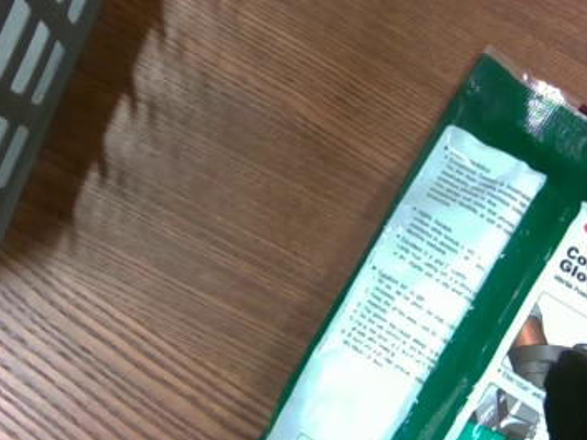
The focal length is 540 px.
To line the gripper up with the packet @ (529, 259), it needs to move 4.7 inches right.
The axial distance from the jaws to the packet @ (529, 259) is 5.4 inches.
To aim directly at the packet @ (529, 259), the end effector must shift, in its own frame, down.
